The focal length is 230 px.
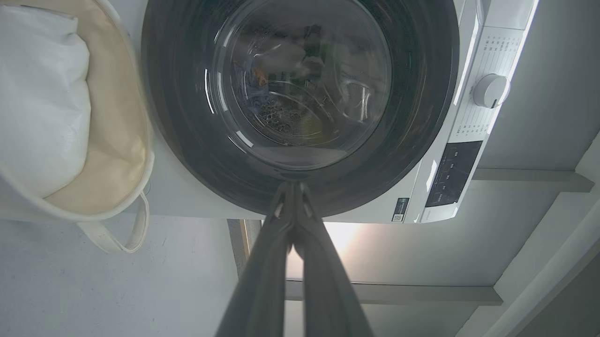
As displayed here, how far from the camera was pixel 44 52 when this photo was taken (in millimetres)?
323

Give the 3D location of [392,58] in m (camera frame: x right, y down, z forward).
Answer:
(0.157, -0.171, 0.378)

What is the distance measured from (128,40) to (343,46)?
14.09 inches

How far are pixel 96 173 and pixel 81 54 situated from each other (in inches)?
8.05

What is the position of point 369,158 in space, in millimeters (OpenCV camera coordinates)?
(132, -6, 425)

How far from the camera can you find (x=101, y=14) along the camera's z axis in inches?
13.61

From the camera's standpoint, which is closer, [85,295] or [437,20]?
[437,20]

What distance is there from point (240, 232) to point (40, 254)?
119.8 centimetres

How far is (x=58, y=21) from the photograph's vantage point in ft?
1.067

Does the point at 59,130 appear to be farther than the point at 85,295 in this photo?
No

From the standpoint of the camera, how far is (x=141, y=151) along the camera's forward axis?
0.405m

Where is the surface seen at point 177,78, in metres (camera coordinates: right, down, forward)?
(-0.194, -0.136, 0.372)

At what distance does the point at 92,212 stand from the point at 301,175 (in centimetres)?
31.9

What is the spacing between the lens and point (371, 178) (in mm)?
428

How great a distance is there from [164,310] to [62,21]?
945mm

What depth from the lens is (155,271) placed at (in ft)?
2.599

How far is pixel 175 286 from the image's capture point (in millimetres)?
924

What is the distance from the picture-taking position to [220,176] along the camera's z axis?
0.440m

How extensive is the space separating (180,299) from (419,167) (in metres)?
1.061

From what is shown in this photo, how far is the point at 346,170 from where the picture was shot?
0.437 metres
